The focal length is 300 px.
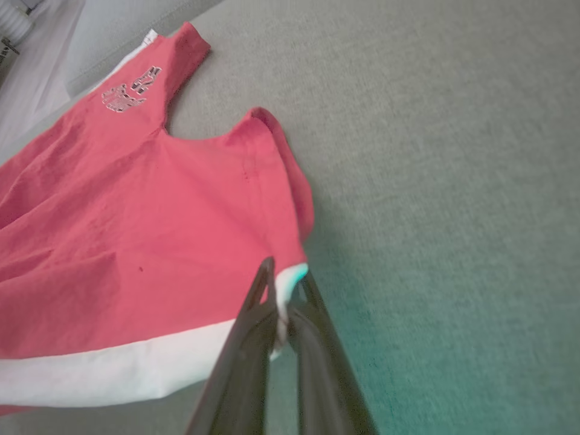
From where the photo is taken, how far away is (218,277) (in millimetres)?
137

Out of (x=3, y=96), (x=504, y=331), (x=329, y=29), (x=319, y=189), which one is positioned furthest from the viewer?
(x=3, y=96)

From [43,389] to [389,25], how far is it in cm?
28.0

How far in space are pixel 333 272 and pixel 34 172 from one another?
0.271 meters

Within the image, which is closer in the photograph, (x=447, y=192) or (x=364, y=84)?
(x=447, y=192)

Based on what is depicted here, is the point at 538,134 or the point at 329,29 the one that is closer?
the point at 538,134

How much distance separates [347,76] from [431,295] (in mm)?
138

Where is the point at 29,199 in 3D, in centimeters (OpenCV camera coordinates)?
(-21.8, -1.5, 23.9)

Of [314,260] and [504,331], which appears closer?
[504,331]

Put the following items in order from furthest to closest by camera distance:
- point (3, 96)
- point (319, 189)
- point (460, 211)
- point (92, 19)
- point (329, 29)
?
1. point (3, 96)
2. point (92, 19)
3. point (329, 29)
4. point (319, 189)
5. point (460, 211)

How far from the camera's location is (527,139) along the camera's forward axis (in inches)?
5.32

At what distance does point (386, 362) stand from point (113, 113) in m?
0.288

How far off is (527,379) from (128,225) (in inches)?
8.14

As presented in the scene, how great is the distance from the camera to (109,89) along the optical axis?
0.966ft

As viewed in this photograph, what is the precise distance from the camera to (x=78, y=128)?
0.274 metres

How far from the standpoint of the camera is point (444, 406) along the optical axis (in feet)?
0.362

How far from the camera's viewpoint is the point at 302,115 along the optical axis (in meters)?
0.190

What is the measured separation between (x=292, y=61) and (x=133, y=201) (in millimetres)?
144

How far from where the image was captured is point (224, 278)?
0.136 metres

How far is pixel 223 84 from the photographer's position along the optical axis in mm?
237

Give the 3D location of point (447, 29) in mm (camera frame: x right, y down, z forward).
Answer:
(90, -107, 178)

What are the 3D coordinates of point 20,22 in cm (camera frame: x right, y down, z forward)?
(-230.7, -168.6, 248.6)

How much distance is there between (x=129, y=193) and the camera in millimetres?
195
